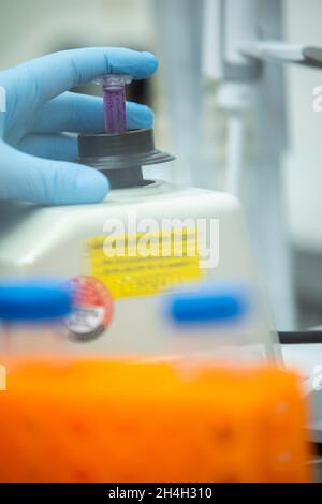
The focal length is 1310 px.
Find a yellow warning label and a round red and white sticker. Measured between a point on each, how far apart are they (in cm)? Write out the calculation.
Yellow warning label: at (144, 262), depth ~ 64.6 cm
Round red and white sticker: at (89, 309), depth ~ 62.6 cm
Offset across the image ~ 3.4 cm
Depth offset = 64.6 - 62.6 = 2.0 cm
Distance = sqrt(offset across the image**2 + depth offset**2) = sqrt(3.4**2 + 2.0**2) = 3.9 cm
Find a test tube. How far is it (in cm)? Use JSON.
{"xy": [114, 102], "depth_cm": 71.5}
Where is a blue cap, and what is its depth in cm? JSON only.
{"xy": [209, 305], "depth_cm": 54.1}
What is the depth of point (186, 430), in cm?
51.5
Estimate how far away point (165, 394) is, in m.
0.514
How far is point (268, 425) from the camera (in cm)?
51.5
